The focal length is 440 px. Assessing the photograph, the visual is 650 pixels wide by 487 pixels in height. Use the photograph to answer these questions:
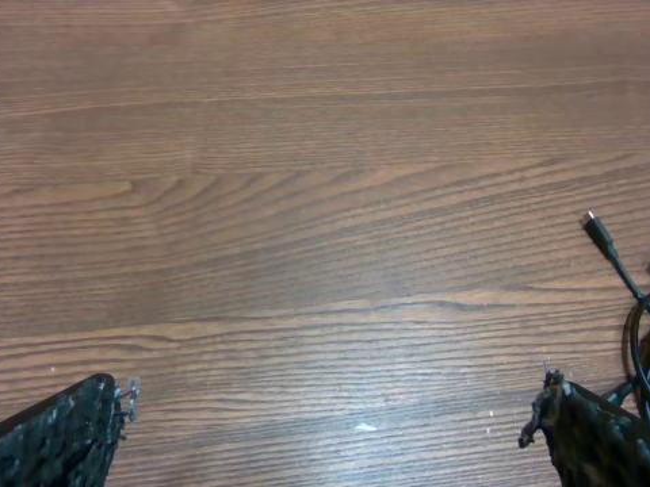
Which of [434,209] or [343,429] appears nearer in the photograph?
[343,429]

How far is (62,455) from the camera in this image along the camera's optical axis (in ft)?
0.26

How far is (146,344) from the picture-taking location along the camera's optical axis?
0.934 feet

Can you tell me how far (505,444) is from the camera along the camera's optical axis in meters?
0.26

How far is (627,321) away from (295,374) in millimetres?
241

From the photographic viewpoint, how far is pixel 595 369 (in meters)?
0.29

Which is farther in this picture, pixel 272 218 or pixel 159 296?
pixel 272 218

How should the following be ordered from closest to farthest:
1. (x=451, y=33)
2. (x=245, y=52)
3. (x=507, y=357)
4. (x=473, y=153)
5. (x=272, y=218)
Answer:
1. (x=507, y=357)
2. (x=272, y=218)
3. (x=473, y=153)
4. (x=245, y=52)
5. (x=451, y=33)

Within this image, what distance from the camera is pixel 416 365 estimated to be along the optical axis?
11.23 inches

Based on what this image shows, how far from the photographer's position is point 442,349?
291mm

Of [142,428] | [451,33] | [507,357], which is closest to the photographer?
[142,428]

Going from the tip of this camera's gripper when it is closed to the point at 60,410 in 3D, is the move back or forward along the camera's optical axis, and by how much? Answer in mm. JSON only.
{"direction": "back", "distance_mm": 18}

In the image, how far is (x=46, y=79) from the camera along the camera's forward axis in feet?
1.33

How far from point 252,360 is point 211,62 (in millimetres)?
298

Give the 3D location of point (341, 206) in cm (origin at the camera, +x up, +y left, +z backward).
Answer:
(2.9, -1.4, -34.9)

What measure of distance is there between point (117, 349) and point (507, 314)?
0.861 ft

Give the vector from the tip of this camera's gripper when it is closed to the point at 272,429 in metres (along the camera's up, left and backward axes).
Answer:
(-0.077, 0.033, -0.166)

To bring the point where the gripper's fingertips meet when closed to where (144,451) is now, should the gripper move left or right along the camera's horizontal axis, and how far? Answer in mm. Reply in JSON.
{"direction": "left", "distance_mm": 105}

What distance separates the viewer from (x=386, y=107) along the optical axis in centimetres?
41.0

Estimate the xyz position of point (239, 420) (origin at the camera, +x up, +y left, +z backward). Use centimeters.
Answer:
(-10.5, 5.1, -26.3)

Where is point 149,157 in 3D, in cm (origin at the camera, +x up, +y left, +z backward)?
(7.1, 14.3, -36.4)

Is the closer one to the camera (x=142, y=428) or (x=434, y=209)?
(x=142, y=428)

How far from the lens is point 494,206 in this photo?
0.36 meters

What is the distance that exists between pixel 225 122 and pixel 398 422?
0.28 meters

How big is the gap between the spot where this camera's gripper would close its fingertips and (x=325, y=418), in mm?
185

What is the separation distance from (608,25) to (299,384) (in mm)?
545

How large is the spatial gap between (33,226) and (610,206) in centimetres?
45.6
